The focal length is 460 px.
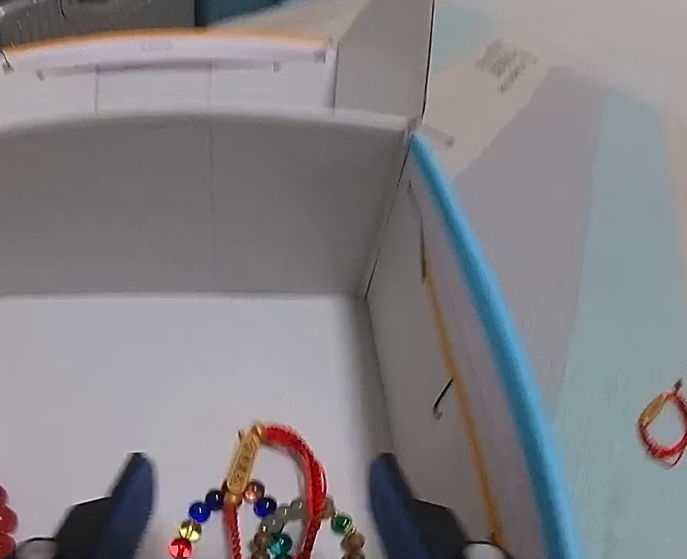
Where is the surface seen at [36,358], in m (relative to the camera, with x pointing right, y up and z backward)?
(-0.171, -0.040, -0.212)

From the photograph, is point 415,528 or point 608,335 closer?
point 415,528

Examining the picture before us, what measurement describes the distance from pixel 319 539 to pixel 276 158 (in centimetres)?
17.5

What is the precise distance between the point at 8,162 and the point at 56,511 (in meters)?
0.17

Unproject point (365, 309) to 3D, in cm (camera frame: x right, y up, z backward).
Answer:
(1.3, -1.8, -27.7)

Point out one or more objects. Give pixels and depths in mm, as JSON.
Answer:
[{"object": "white cardboard box", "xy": [122, 223], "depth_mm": 217}]

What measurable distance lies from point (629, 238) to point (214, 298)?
46.8cm

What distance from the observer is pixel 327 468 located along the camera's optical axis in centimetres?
20.5

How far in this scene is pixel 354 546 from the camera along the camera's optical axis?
17.5 cm

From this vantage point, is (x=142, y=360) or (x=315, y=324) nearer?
(x=142, y=360)

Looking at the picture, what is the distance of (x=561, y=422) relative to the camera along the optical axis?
253 millimetres

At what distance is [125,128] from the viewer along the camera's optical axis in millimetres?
182

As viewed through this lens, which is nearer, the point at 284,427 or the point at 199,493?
the point at 199,493

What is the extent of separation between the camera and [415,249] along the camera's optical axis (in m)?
0.20

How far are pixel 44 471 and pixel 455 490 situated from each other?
0.19 m

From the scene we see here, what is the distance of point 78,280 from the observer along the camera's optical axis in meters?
0.24

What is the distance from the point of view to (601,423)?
0.847 feet

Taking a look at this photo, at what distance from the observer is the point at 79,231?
0.21 metres
